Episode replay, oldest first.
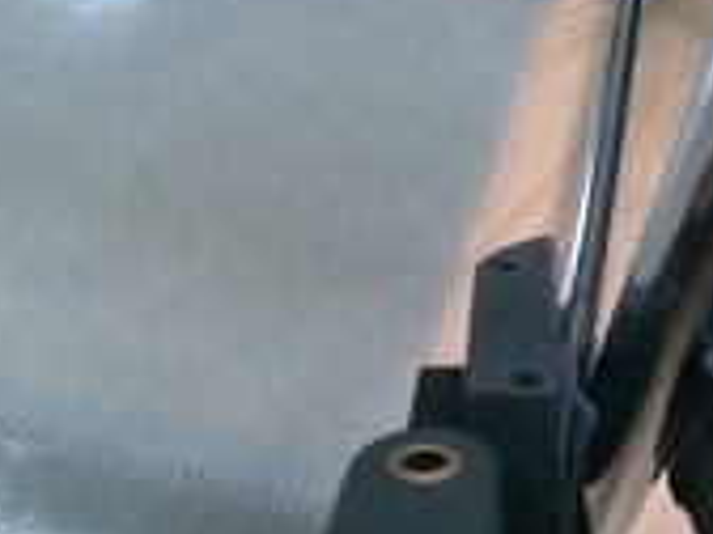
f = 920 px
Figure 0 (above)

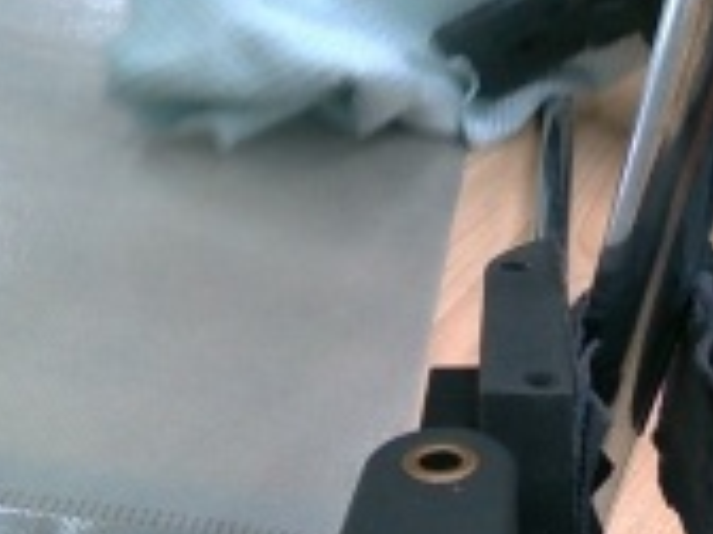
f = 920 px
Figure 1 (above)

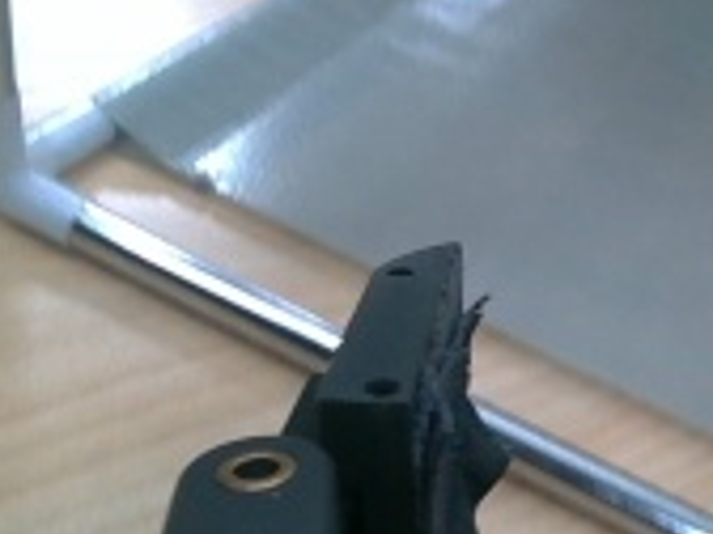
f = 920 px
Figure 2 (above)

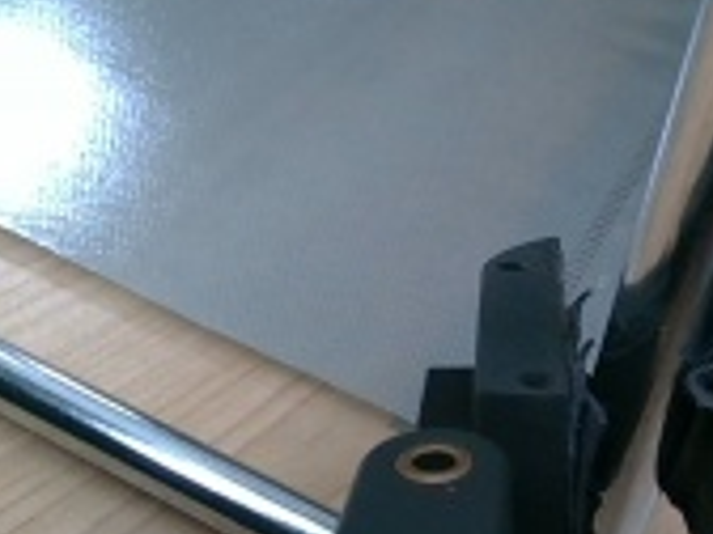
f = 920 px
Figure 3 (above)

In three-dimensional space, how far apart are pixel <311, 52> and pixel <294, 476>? Somewhere around 11.4 cm.
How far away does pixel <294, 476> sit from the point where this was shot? It's 14.4 cm away.
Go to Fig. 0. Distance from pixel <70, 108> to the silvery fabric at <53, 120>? Roughly 0.5 cm.
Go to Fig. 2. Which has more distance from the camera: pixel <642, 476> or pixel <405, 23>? pixel <405, 23>
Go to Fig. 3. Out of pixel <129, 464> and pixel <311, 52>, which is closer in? I'd say pixel <129, 464>.
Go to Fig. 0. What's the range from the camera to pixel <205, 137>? Roughly 22.0 cm.
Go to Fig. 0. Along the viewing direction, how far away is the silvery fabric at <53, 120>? I'd say 21.9 cm.
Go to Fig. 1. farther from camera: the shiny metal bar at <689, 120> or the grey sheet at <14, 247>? The grey sheet lies farther out.
